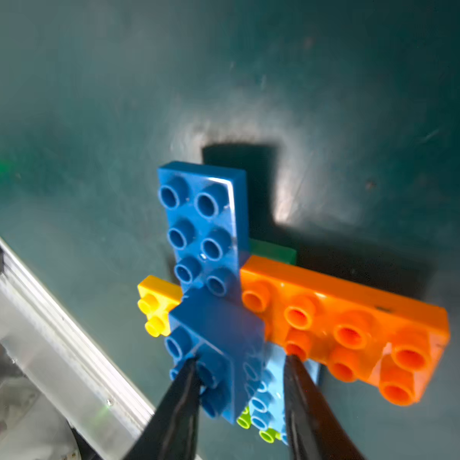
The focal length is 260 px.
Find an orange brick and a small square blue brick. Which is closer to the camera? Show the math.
Orange brick: pixel (377, 334), depth ≈ 7.9 cm
Small square blue brick: pixel (266, 401), depth ≈ 11.8 cm
Depths: 7.9 < 11.8
Closer to the camera: orange brick
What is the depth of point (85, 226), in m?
0.18
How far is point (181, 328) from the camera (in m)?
0.09
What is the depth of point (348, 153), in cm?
8.4
